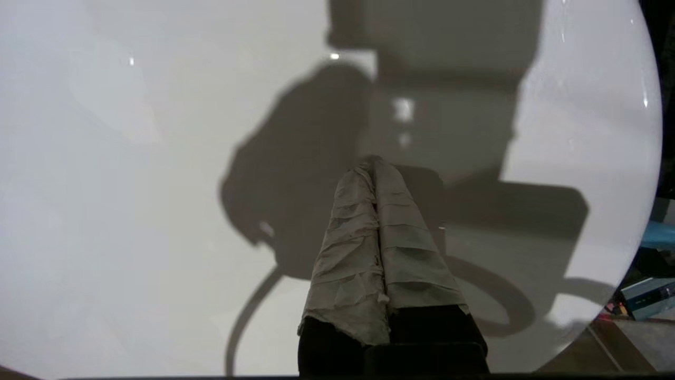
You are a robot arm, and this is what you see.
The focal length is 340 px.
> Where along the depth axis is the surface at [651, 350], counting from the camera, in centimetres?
80.7cm
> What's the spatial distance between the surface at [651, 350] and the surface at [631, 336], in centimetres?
6.9cm
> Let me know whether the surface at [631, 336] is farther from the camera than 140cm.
No
